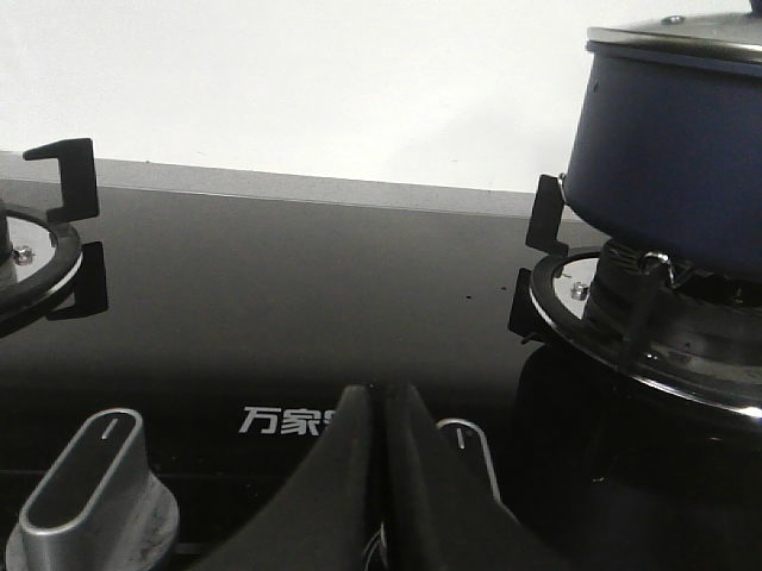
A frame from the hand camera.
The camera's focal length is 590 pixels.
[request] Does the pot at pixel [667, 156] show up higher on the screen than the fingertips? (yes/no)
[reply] Yes.
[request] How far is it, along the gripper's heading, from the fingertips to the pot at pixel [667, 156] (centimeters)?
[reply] Estimated 15.3 centimeters.
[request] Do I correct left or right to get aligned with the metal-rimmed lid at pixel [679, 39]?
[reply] Going by the photo, right.
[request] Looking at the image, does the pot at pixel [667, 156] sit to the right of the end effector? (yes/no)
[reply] yes
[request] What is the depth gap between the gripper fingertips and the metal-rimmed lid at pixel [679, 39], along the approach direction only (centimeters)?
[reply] 15.4 centimeters from the fingertips.
